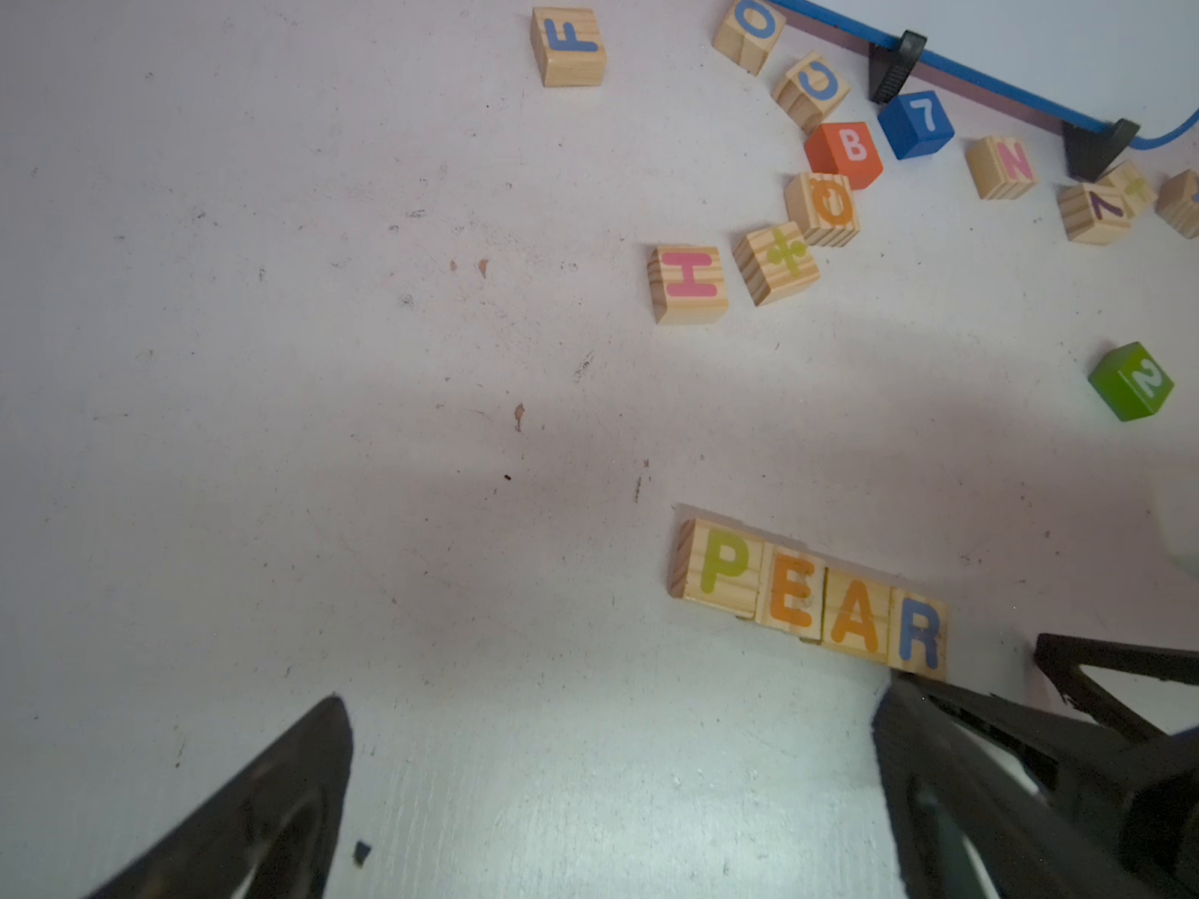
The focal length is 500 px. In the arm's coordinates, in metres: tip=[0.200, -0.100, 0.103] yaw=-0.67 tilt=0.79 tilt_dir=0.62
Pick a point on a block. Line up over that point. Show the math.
Block: pixel (568, 45)
Going straight down, the gripper lands at: (523, 665)
Gap right in the picture ≈ 0.010 m
Gap up in the picture ≈ 0.253 m
Picture right, in the arm's axes = (cos(yaw), sin(yaw)) = (cos(-0.67), sin(-0.67)) = (0.784, -0.621)
Picture up, in the arm's axes = (-sin(yaw), cos(yaw)) = (0.621, 0.784)
Move = gap right × picture right + gap up × picture up = 0.010 × (0.784, -0.621) + 0.253 × (0.621, 0.784) = (0.165, 0.192) m
New position = tip + move = (0.200, -0.100) + (0.165, 0.192) = (0.365, 0.092) m
Distance to move = √(0.165² + 0.192²) = 0.253 m
Already lined up (within 0.02 m)? 0.253 ≥ 0.02, so no
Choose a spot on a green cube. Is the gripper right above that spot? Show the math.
Green cube: pixel (1132, 382)
Going straight down, the gripper lands at: (523, 665)
Gap right in the picture ≈ 0.321 m
Gap up in the picture ≈ 0.125 m
Picture right, in the arm's axes = (cos(yaw), sin(yaw)) = (cos(-0.67), sin(-0.67)) = (0.784, -0.621)
Picture up, in the arm's axes = (-sin(yaw), cos(yaw)) = (0.621, 0.784)
Move = gap right × picture right + gap up × picture up = 0.321 × (0.784, -0.621) + 0.125 × (0.621, 0.784) = (0.329, -0.101) m
New position = tip + move = (0.200, -0.100) + (0.329, -0.101) = (0.529, -0.201) m
Distance to move = √(0.329² + (-0.101)²) = 0.344 m
Lined up (within 0.02 m)? 0.344 ≥ 0.02, so no
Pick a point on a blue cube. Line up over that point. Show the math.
Blue cube: pixel (917, 129)
Going straight down, the gripper lands at: (523, 665)
Gap right in the picture ≈ 0.206 m
Gap up in the picture ≈ 0.254 m
Picture right, in the arm's axes = (cos(yaw), sin(yaw)) = (cos(-0.67), sin(-0.67)) = (0.784, -0.621)
Picture up, in the arm's axes = (-sin(yaw), cos(yaw)) = (0.621, 0.784)
Move = gap right × picture right + gap up × picture up = 0.206 × (0.784, -0.621) + 0.254 × (0.621, 0.784) = (0.319, 0.071) m
New position = tip + move = (0.200, -0.100) + (0.319, 0.071) = (0.519, -0.029) m
Distance to move = √(0.319² + 0.071²) = 0.327 m
Already lined up (within 0.02 m)? 0.327 ≥ 0.02, so no
